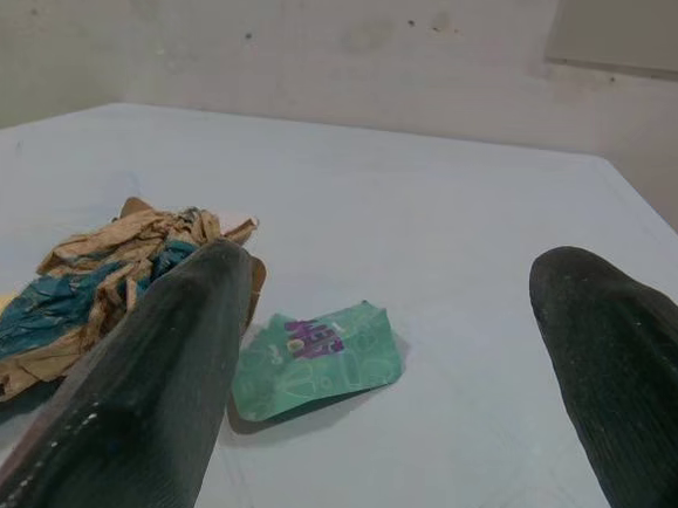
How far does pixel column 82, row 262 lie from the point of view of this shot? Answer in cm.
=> Roughly 21.0 centimeters from the viewpoint.
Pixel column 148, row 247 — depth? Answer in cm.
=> 21.4 centimeters.
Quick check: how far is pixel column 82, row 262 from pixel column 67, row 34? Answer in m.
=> About 0.804 meters apart.
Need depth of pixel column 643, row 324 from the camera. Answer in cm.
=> It's roughly 6.7 centimeters from the lens.
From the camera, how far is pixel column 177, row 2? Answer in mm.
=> Maybe 780 millimeters.
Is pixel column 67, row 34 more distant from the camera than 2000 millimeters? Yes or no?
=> no
